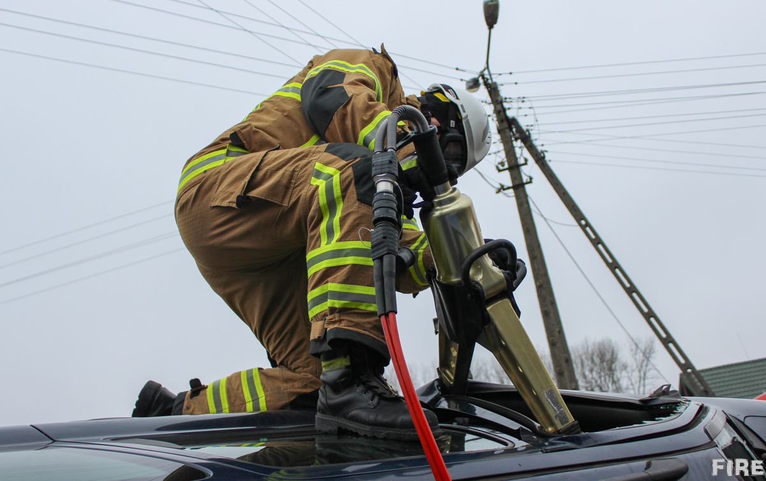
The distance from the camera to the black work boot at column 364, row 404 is 63.3 inches.
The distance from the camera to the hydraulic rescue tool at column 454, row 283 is 63.5 inches.
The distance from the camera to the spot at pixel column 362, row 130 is 80.0 inches.
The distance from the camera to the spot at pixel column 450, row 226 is 63.9 inches.
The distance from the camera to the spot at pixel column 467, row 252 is 63.6 inches.
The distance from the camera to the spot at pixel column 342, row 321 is 66.2 inches.
